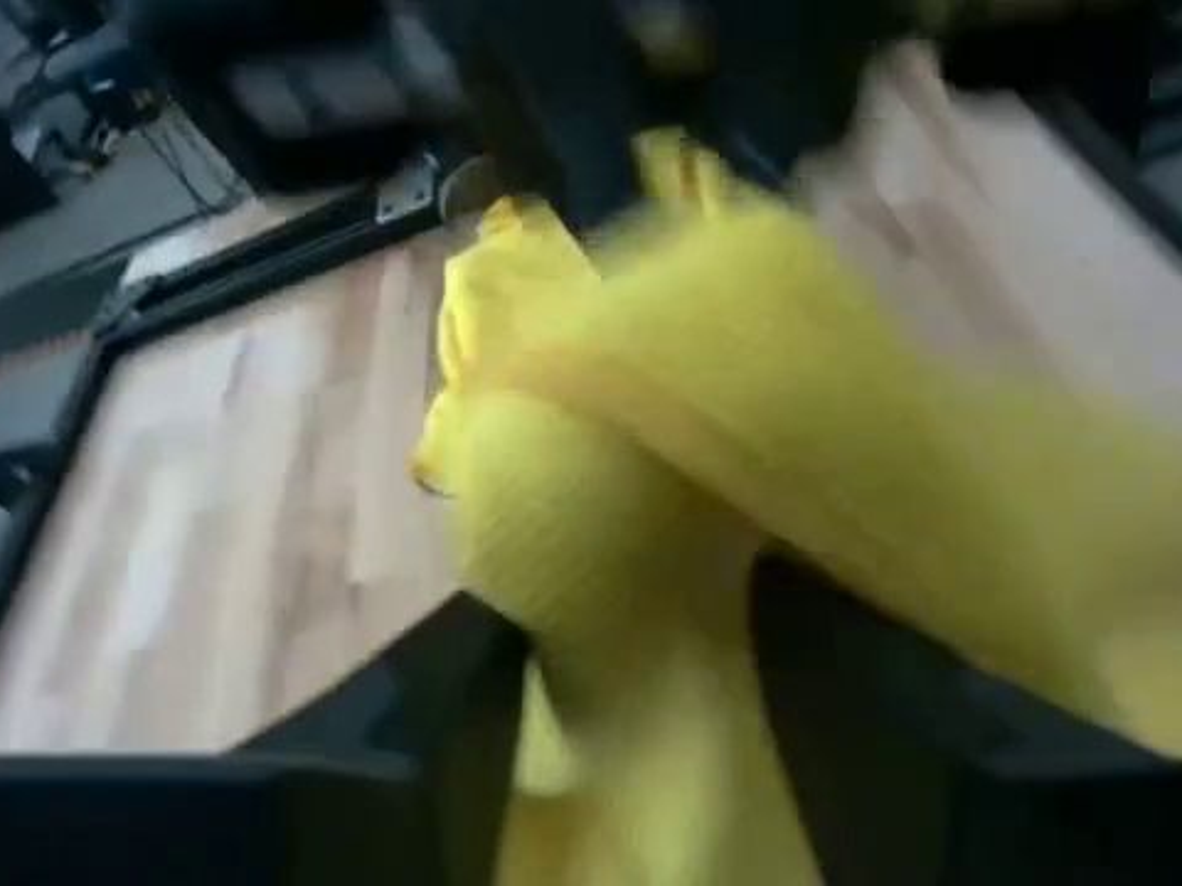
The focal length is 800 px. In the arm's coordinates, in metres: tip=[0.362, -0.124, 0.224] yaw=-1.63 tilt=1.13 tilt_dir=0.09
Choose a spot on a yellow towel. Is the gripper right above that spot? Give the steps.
Yellow towel: pixel (695, 414)
Spot straight below the gripper: (642, 588)
Gap right in the picture ≈ 0.014 m
Gap up in the picture ≈ 0.004 m
Picture right, in the arm's axes = (cos(yaw), sin(yaw)) = (cos(-1.63), sin(-1.63)) = (-0.059, -0.998)
Picture up, in the arm's axes = (-sin(yaw), cos(yaw)) = (0.998, -0.059)
Move = gap right * picture right + gap up * picture up = 0.014 * (-0.059, -0.998) + 0.004 * (0.998, -0.059) = (0.003, -0.014) m
New position = tip + move = (0.362, -0.124) + (0.003, -0.014) = (0.365, -0.138) m
Distance to move = sqrt(0.003^2 + (-0.014)^2) = 0.014 m
Lined up (within 0.02 m)? 0.014 < 0.02, so yes
